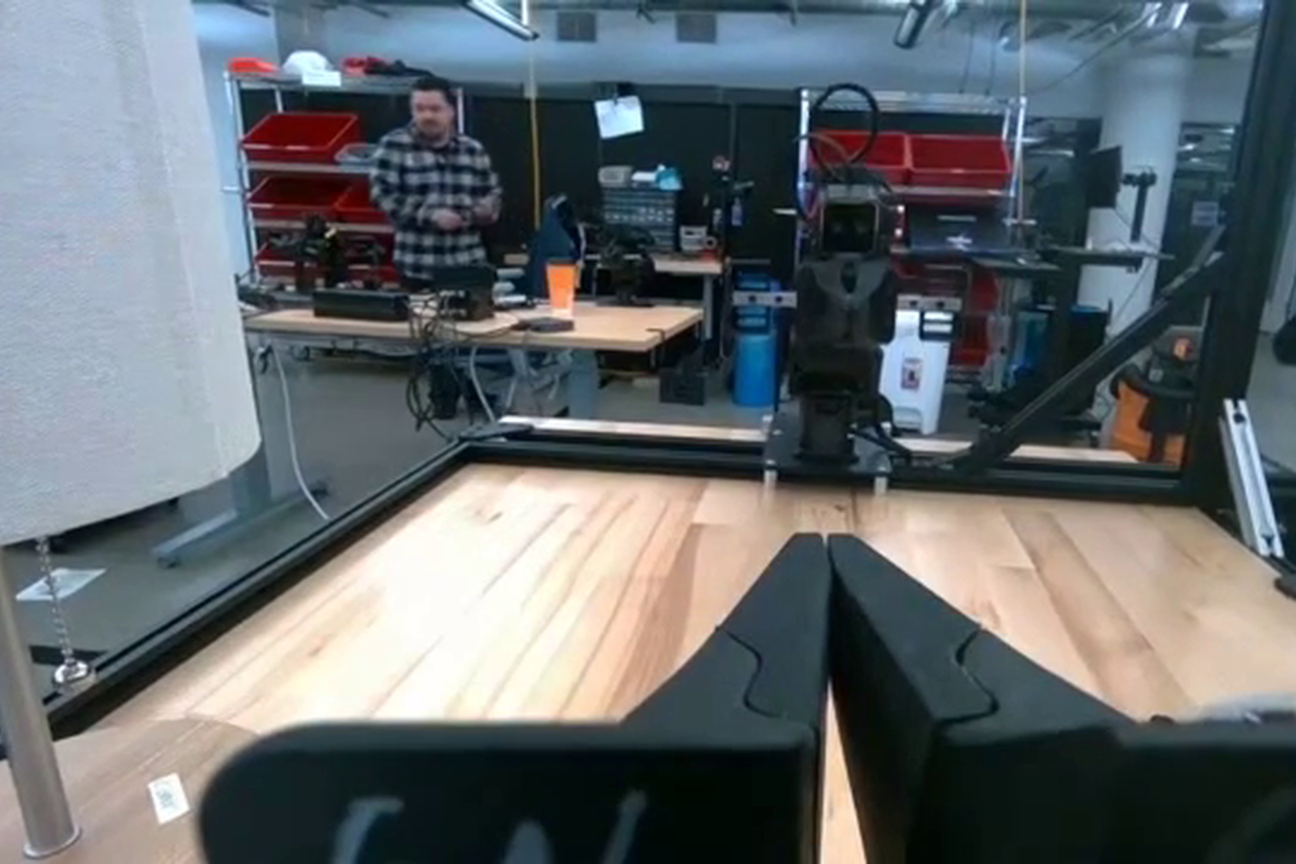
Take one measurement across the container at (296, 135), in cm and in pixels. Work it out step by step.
True size ≈ 62.3 cm
Edge pixels: (243, 138), (358, 138)
Size in pixels = 358 − 243 = 115 px
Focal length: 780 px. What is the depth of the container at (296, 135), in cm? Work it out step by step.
Distance = focal length × true size / size in pixels = 780 × 62.3 / 115 = 422.6 cm
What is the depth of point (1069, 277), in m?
3.709
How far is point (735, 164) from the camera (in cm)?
434.0
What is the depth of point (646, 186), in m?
4.278
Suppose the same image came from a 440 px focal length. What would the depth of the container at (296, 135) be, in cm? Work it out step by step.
Distance = focal length × true size / size in pixels = 440 × 62.3 / 115 = 238.4 cm
